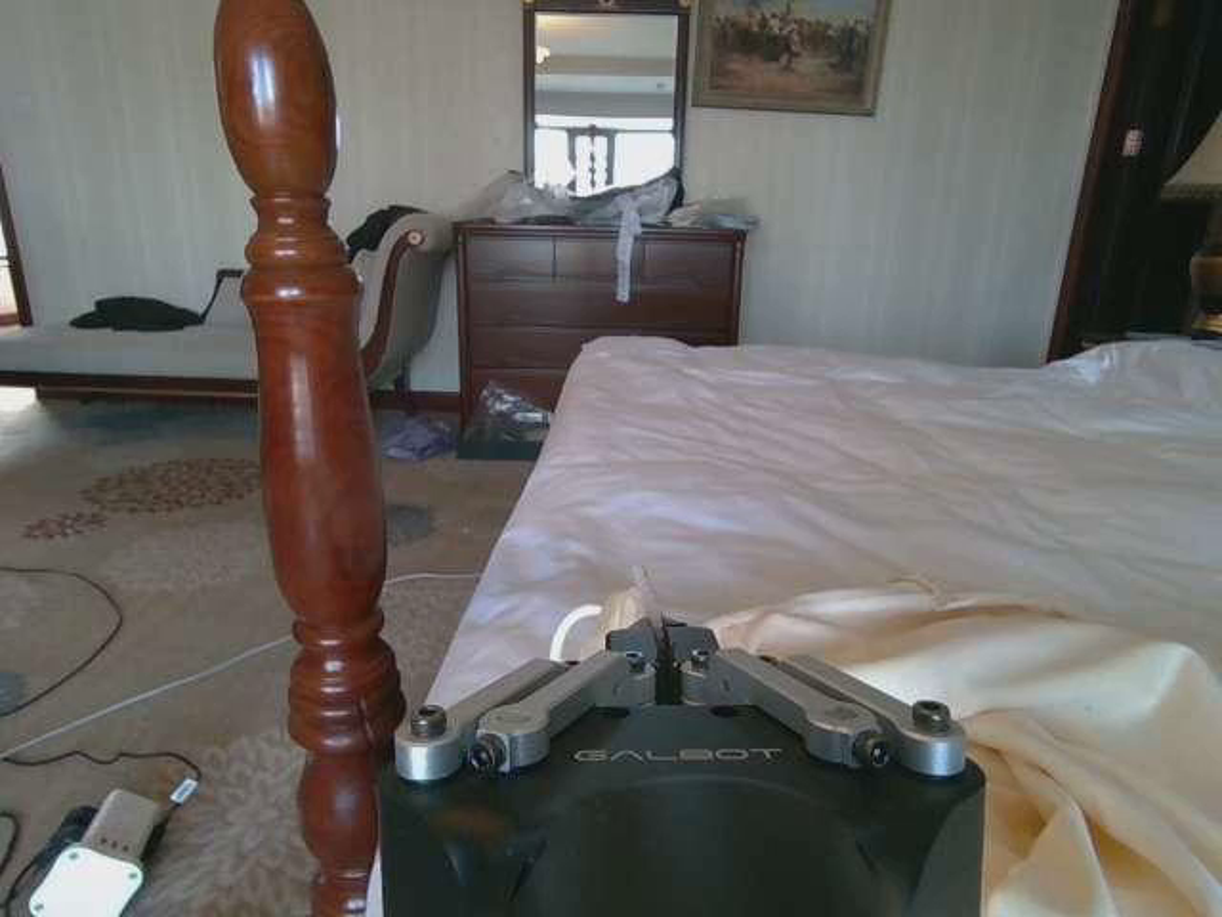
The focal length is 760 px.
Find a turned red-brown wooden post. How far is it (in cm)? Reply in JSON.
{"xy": [273, 71], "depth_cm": 51.3}
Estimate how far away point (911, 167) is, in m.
3.385
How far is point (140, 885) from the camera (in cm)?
97.2
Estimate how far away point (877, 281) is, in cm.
353.5
